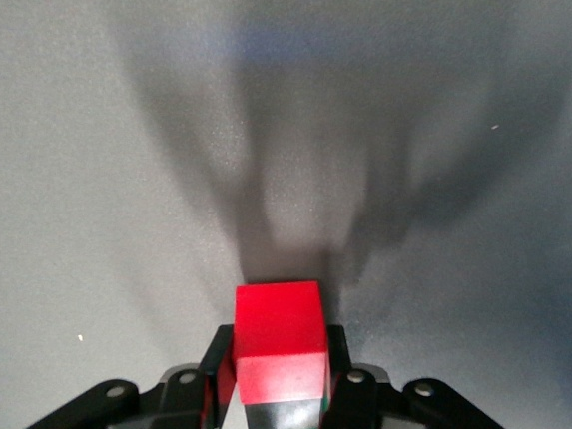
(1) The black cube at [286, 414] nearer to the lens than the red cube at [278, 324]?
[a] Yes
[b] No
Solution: b
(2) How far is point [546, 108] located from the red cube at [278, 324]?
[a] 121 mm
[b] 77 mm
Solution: a
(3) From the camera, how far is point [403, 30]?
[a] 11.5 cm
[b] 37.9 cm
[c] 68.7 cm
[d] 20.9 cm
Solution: a
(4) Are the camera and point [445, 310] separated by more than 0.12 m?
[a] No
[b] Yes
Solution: b
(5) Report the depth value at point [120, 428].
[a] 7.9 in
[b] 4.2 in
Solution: b
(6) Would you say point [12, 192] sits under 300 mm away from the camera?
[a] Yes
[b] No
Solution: a
